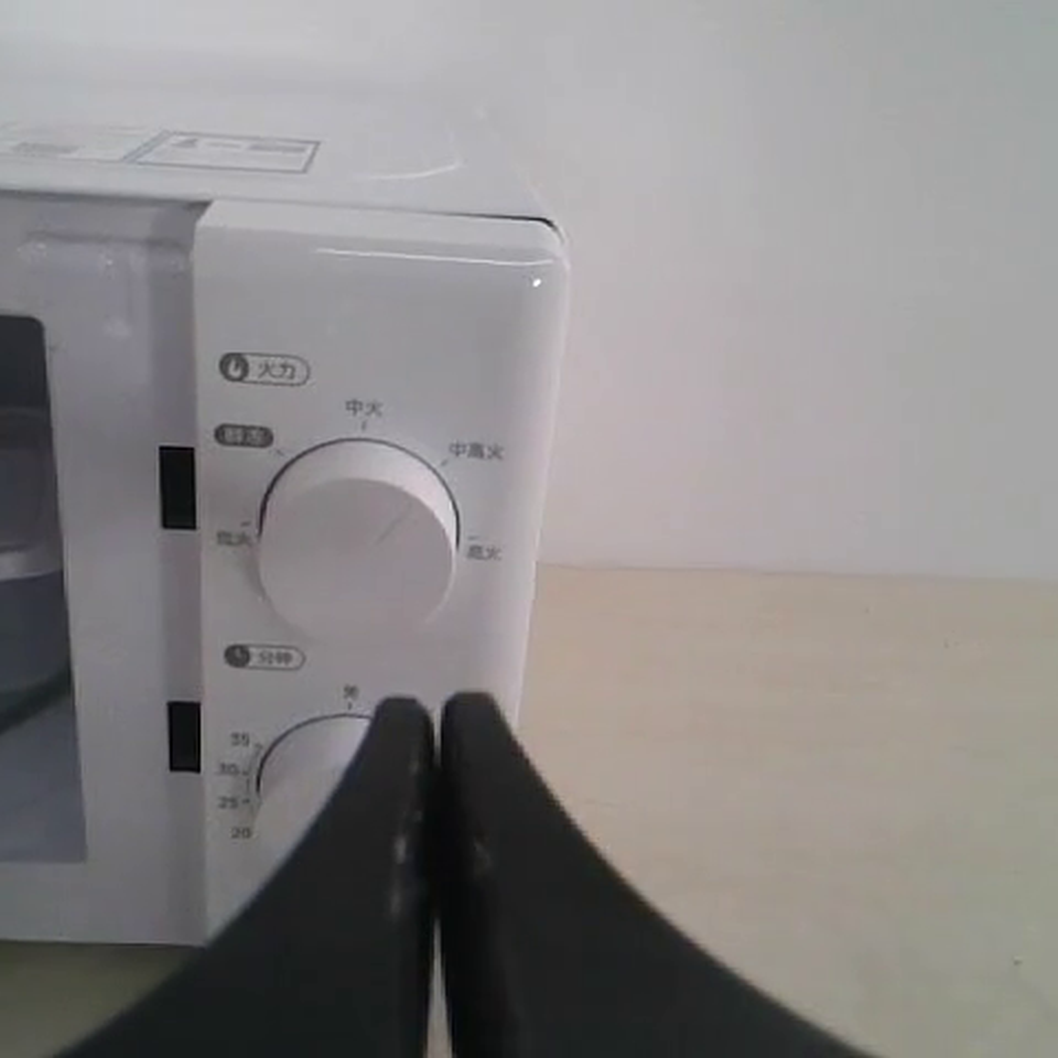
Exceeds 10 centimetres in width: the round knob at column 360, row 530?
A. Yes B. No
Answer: B
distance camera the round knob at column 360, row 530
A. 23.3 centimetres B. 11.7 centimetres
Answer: A
